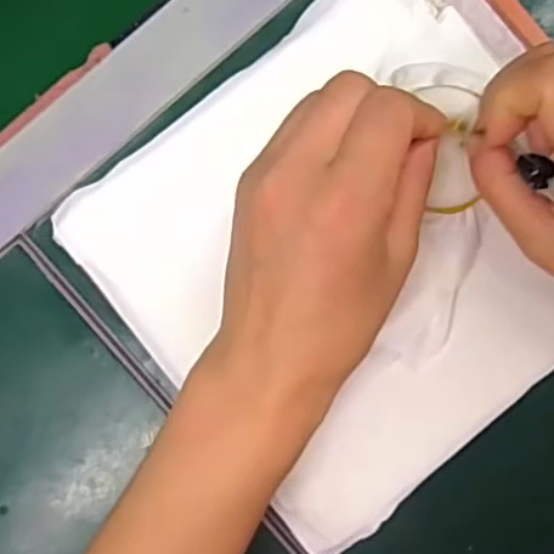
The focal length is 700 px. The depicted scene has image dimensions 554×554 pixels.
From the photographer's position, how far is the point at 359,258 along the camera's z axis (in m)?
0.245

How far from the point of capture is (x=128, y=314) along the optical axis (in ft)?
1.186

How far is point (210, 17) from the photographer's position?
1.172ft

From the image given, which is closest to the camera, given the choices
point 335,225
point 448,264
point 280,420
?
point 335,225

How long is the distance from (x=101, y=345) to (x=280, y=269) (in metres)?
0.148

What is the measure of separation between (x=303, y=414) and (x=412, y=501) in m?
0.113

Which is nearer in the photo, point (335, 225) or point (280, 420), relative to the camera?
point (335, 225)

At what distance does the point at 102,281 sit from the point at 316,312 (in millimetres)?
145

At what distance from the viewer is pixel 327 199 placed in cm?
23.8

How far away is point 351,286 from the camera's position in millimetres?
249

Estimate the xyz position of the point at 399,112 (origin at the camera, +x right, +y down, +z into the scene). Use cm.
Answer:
(4.3, -5.9, 24.3)

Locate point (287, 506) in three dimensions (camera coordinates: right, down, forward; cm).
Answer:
(0.7, 11.0, 35.8)

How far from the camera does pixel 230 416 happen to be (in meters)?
0.275

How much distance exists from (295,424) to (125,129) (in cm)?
17.8

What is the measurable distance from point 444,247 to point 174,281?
13.3 centimetres

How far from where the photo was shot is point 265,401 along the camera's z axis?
0.270 m

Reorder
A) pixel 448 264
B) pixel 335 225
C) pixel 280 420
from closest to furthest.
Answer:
pixel 335 225, pixel 280 420, pixel 448 264

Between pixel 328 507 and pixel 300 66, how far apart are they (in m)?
0.214

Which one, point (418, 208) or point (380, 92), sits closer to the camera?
point (380, 92)

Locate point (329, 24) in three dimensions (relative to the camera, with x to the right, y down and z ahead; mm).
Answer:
(26, -123, 335)

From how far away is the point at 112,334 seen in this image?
0.367 metres

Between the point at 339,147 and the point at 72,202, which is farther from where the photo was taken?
the point at 72,202

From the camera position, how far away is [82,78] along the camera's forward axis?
14.54 inches
